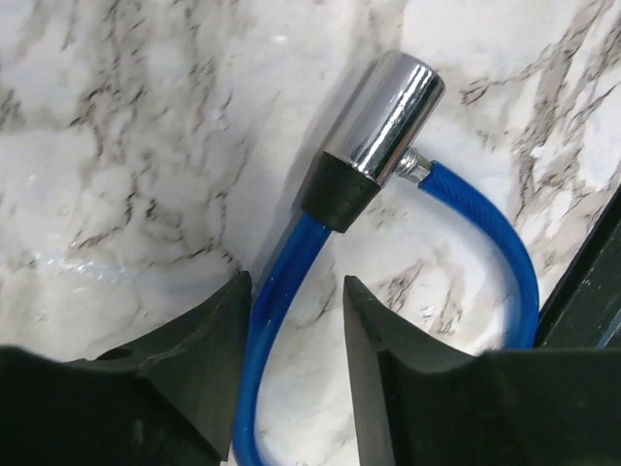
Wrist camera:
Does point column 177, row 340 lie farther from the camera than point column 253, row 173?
nope
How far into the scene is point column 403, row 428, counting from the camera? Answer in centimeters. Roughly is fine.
Maybe 6 cm.
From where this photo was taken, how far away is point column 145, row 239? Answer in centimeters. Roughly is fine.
I'd say 13 cm.
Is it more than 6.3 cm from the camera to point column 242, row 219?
yep
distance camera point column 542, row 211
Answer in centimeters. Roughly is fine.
Approximately 20 cm.
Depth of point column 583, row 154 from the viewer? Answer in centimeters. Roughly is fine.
Point column 583, row 154 sits about 19 cm away.
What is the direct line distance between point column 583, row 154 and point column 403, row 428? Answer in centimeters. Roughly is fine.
19 cm
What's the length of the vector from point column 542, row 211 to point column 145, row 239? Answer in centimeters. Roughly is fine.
Looks like 19 cm.
